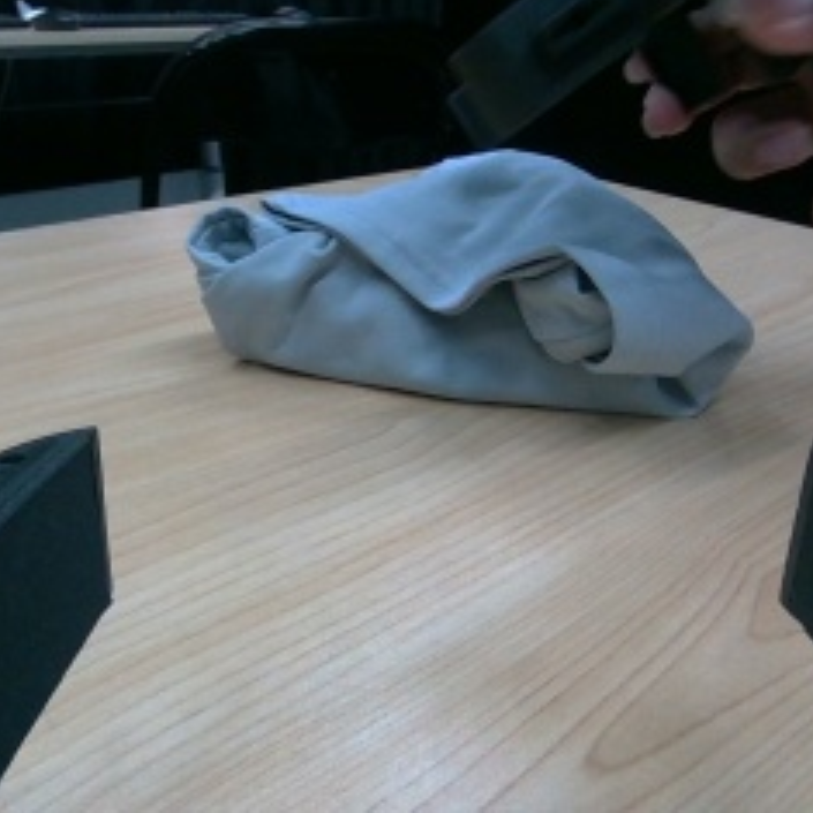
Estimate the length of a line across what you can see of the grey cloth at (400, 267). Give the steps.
Physical size ≈ 19.2 cm
Opposite edges: (187, 250), (725, 295)
Apparent size = √((725 − 187)² + (295 − 250)²) = 540 px
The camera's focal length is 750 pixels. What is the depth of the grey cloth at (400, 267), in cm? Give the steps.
Depth = focal length × physical size / apparent size = 750 × 19.2 / 540 = 26.7 cm
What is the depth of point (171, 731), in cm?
15.7
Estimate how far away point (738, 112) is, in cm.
23.3
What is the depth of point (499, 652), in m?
0.175
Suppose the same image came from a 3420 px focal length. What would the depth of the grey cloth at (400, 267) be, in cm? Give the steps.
Depth = focal length × physical size / apparent size = 3420 × 19.2 / 540 = 121.6 cm
